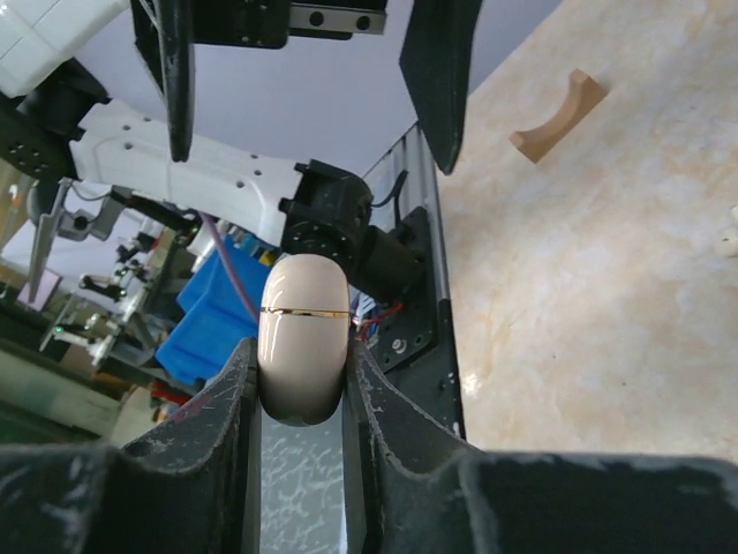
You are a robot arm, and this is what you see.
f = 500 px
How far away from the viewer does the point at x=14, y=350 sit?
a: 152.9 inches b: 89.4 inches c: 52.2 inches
a
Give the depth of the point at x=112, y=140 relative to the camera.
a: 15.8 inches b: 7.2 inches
a
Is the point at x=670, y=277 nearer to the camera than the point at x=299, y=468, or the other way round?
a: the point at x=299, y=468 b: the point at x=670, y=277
b
